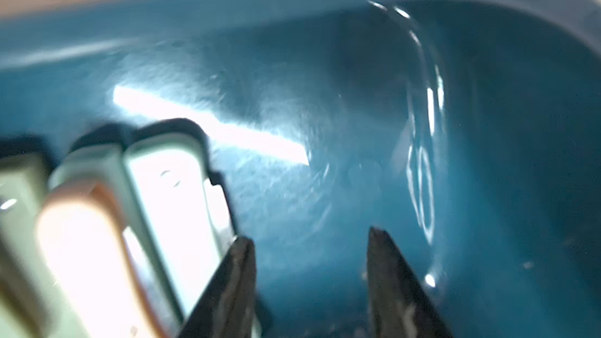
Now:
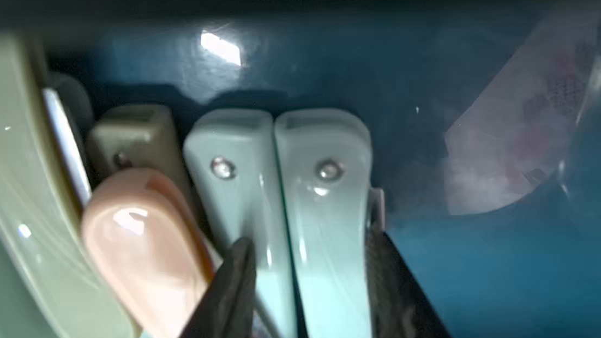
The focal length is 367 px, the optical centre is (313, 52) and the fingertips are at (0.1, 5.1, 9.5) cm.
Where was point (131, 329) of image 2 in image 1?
out of view
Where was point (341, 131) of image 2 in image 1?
[177, 146]
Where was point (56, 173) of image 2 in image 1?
out of view
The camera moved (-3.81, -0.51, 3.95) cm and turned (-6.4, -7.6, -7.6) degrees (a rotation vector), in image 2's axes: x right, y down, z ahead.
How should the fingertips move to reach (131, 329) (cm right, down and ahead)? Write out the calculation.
In image 1: out of view, so can't triangulate
Depth ≈ 9.2 cm
Right of the camera ≈ -4.6 cm
Down from the camera ≈ 6.5 cm
From the fingertips = (right, down, depth) − fingertips = (-4.6, 6.5, 9.2) − (0.1, 5.1, 9.5) = (-4.7, 1.4, -0.3) cm
Would closing now pinch that exact spot? maybe
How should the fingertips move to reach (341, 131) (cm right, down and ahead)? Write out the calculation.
In image 1: (177, 146)
Lens distortion: small
Corrected for the turn = (177, 146) rotated by (6.4, 7.6, 7.6) degrees = (224, 86)
Disparity in x = 224 − 341 = -117 px
Pixels from centre = 224 − 313 = -89 px
Depth = (focal length × move right − pixels from centre × move ahead) / disparity = (367 × (-3.81) − (-89) × 3.95) / (-117) = (-1398.27 − (-351.55)) / (-117) = -1046.72 / (-117) = 8.9 cm
Right of the camera = (x − centre x) × depth / focal length = (341 − 313) × 8.9 / 367 = 0.7 cm
Down from the camera = (y − centre y) × depth / focal length = (131 − 52) × 8.9 / 367 = 1.9 cm
From the fingertips = (right, down, depth) − fingertips = (0.7, 1.9, 8.9) − (0.1, 5.1, 9.5) = (0.6, -3.2, -0.6) cm
Would closing now pinch that exact spot? no
